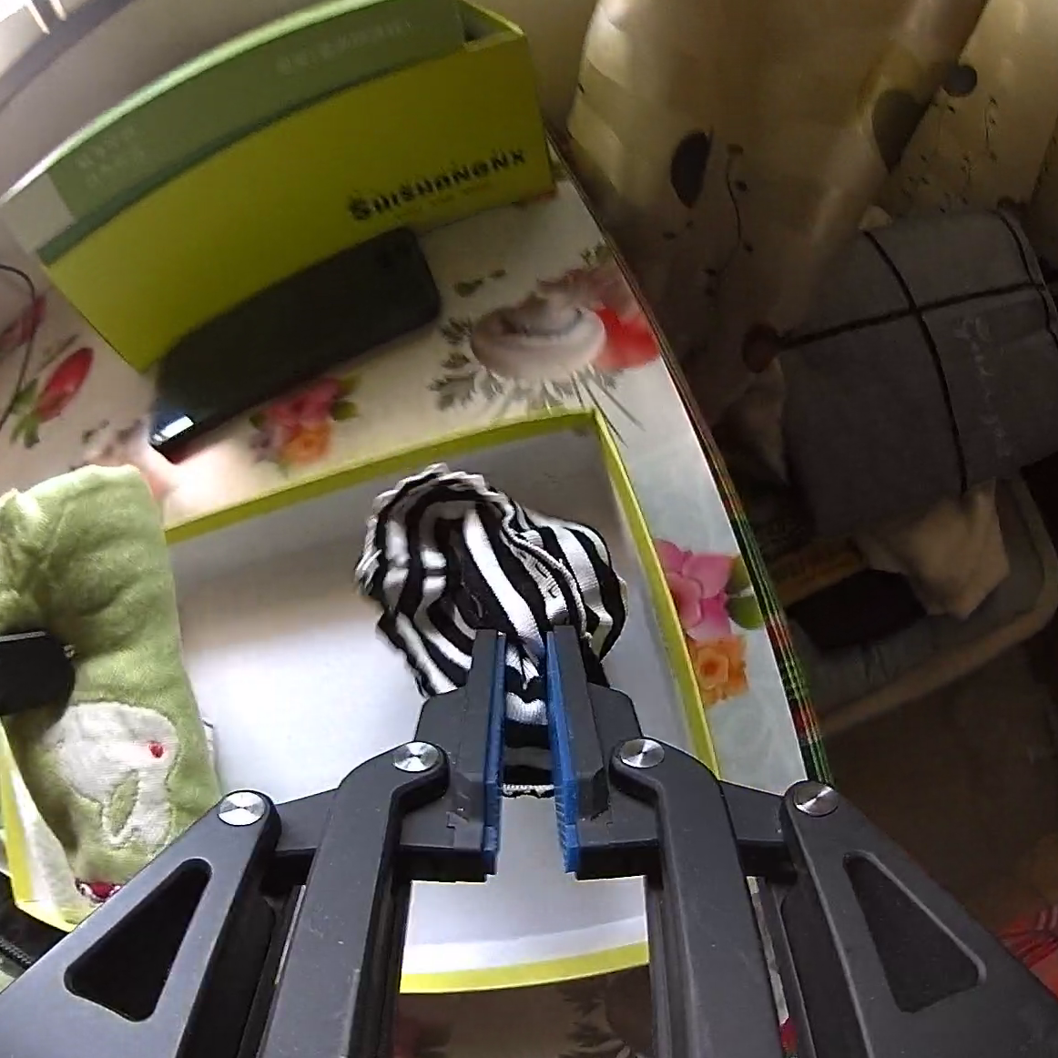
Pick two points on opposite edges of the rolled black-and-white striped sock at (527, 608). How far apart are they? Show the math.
True size ≈ 6.6 cm
Opposite edges: (359, 559), (619, 636)
Size in pixels = √((619 − 359)² + (636 − 559)²) = 271 px
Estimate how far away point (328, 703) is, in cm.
17.1
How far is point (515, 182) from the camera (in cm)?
26.4
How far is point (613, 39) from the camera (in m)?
0.20
